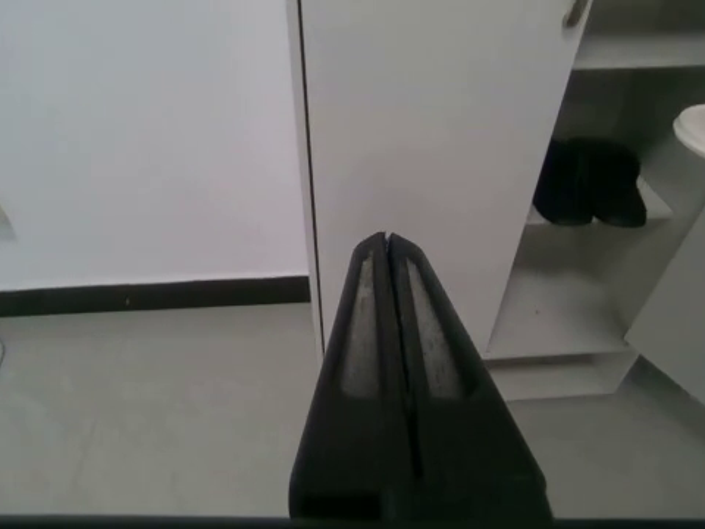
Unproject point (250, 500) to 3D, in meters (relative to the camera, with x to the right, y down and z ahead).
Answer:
(-0.175, 0.400, 0.808)

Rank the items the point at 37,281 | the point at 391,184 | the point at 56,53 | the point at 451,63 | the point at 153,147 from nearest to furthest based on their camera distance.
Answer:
the point at 451,63, the point at 391,184, the point at 56,53, the point at 153,147, the point at 37,281

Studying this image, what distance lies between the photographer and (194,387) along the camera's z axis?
959 mm

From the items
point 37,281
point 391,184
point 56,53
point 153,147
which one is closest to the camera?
point 391,184

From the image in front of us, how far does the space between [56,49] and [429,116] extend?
1.970 ft

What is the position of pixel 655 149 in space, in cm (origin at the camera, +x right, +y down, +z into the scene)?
(48.2, -18.3, 77.6)

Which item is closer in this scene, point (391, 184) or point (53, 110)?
point (391, 184)

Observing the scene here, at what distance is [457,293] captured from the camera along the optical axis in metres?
0.711

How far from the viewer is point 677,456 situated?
2.870 feet

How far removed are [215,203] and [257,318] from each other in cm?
28.9

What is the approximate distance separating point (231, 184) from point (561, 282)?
66.6 centimetres

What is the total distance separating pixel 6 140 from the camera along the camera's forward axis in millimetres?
820

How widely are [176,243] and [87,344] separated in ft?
0.995

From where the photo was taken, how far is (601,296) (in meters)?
0.926

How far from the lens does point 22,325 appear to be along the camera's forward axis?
3.482 feet

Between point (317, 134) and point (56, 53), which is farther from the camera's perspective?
point (56, 53)

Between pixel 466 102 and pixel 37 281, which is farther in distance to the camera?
pixel 37 281

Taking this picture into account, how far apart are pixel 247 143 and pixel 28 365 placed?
2.166 ft

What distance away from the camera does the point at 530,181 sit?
591mm

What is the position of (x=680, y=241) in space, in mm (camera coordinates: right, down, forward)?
(485, -34, 721)

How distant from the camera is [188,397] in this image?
3.093 feet

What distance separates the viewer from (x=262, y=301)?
1.107 m

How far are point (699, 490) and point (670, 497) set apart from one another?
2.26 inches
